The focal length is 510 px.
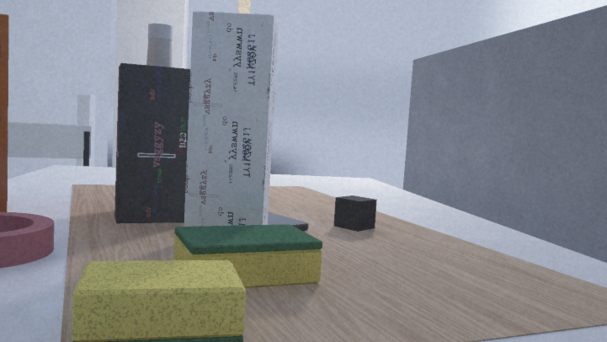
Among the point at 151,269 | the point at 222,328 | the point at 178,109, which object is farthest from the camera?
the point at 178,109

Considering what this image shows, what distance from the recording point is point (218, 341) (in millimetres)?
267

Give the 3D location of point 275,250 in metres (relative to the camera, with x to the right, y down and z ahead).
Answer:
(-0.020, 0.058, 0.373)

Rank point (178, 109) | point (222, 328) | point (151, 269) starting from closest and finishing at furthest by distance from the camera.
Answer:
point (222, 328)
point (151, 269)
point (178, 109)

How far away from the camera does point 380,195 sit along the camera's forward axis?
36.90 inches

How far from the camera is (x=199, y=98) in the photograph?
0.436m

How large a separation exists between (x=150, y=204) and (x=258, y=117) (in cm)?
20.1

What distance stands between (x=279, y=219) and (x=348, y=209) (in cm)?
8.1

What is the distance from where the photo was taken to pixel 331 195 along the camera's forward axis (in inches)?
35.66

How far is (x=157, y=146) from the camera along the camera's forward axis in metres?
0.560

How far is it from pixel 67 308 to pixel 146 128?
28.2cm

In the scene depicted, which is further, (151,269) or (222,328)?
(151,269)

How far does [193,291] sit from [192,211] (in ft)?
0.627

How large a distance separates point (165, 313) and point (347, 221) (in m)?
0.370

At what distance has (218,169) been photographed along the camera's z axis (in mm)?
442

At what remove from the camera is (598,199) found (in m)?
0.663

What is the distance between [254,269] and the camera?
1.206 feet

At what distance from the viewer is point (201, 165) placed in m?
0.442

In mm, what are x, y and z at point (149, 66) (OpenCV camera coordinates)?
(-167, -113, 548)

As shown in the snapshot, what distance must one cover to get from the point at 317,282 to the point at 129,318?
6.72 inches

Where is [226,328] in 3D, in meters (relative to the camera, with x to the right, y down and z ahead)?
(-0.040, 0.083, 0.267)

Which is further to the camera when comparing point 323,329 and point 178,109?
point 178,109
